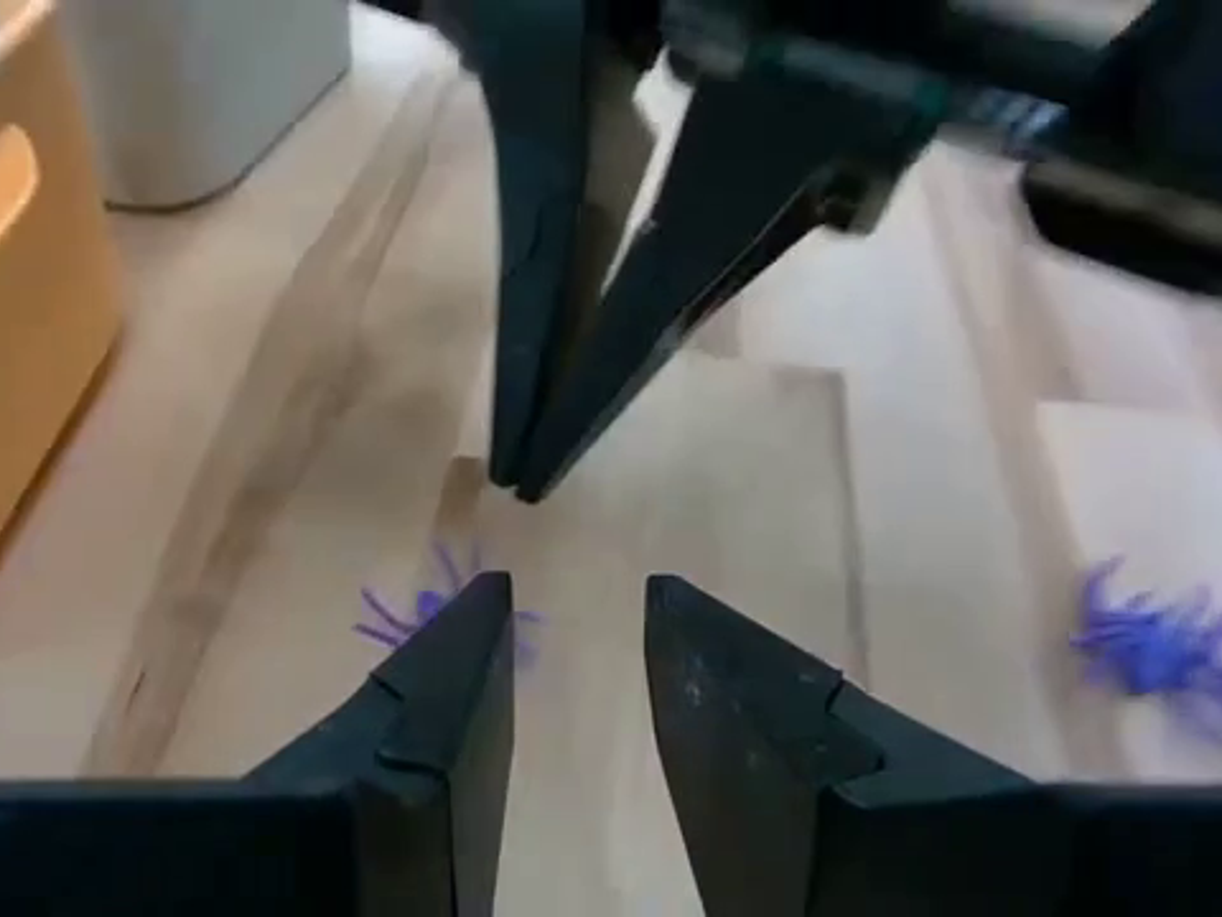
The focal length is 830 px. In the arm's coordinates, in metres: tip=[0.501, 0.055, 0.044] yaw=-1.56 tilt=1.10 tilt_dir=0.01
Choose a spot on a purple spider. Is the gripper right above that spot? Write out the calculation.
Purple spider: at (1151, 648)
Spot straight below the gripper: (566, 752)
Gap right in the image ≈ 0.110 m
Gap up in the image ≈ 0.019 m
Image right, in the arm's axes = (cos(yaw), sin(yaw)) = (cos(-1.56), sin(-1.56)) = (0.011, -1.000)
Image up, in the arm's axes = (-sin(yaw), cos(yaw)) = (1.000, 0.011)
Move = gap right × image right + gap up × image up = 0.110 × (0.011, -1.000) + 0.019 × (1.000, 0.011) = (0.020, -0.110) m
Goal = tip + move = (0.501, 0.055) + (0.020, -0.110) = (0.521, -0.055) m
Length of the move = √(0.020² + (-0.110)²) = 0.112 m
Lined up (within 0.02 m)? 0.112 ≥ 0.02, so no
